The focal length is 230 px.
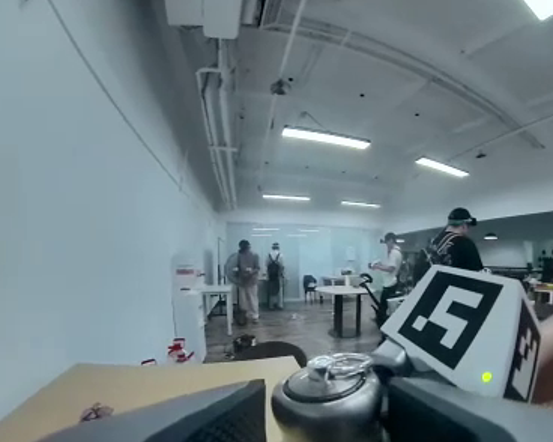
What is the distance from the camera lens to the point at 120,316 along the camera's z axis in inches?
52.77

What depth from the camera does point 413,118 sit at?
3.399 meters

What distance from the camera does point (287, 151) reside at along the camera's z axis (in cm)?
516.5

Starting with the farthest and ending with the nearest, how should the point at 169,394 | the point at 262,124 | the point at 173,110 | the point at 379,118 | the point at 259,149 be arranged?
the point at 259,149
the point at 262,124
the point at 379,118
the point at 173,110
the point at 169,394

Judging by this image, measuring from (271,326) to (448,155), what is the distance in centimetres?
523.2

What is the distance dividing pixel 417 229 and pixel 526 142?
320.9cm

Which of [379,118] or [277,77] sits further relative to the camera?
[379,118]

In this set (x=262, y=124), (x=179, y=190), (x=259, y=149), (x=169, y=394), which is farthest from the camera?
(x=259, y=149)

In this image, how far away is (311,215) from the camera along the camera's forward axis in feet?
18.959

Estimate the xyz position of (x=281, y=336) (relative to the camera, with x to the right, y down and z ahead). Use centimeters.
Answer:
(2.9, 184.0, 337.2)

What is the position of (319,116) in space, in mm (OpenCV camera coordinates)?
(679, -1840, 3872)

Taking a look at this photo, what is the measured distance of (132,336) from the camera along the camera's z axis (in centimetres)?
144.6

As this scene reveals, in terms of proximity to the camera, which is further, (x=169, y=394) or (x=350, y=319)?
(x=350, y=319)

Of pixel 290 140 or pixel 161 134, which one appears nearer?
pixel 161 134

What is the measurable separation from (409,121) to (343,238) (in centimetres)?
312.4

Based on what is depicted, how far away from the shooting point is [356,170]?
5.753 meters

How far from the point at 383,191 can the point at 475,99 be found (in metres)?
3.657

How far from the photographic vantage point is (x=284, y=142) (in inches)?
188.86

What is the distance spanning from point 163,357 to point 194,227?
226.1 centimetres

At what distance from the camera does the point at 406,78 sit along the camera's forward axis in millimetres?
2642

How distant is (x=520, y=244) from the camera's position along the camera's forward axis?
326.2 cm

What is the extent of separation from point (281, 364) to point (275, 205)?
5151mm

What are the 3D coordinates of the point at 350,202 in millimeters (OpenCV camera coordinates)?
(1896, -531, 5725)
